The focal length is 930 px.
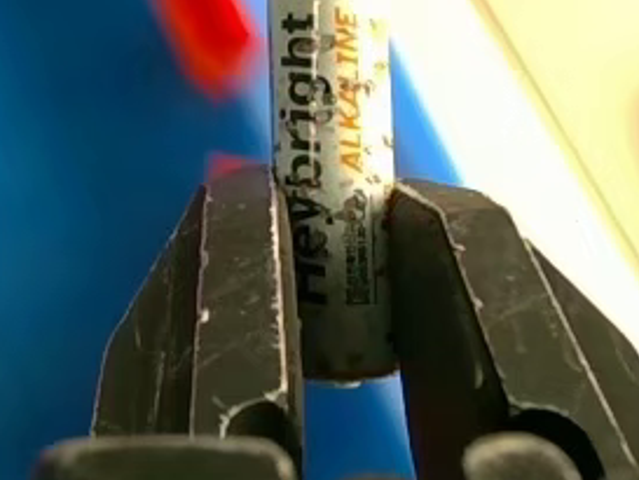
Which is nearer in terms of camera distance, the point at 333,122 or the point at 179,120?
the point at 333,122

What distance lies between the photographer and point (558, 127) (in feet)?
0.800

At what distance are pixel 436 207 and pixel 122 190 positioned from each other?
0.410 feet

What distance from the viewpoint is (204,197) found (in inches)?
3.83

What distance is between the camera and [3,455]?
0.607ft

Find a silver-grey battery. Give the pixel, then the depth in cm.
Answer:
(326,92), 10.6 cm

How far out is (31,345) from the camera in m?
0.194

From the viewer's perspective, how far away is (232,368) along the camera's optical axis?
0.228 ft

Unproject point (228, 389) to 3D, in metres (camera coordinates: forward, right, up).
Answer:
(0.068, -0.007, -0.011)

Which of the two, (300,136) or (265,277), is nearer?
(265,277)

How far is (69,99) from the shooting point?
209 millimetres

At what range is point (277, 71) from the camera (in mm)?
109

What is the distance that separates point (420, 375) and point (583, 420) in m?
0.025

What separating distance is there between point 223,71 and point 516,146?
0.077 meters

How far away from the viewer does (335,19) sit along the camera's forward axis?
108mm

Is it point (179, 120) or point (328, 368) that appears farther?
point (179, 120)

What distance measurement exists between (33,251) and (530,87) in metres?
0.134

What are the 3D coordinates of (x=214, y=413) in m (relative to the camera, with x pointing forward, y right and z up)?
(0.066, -0.008, -0.012)
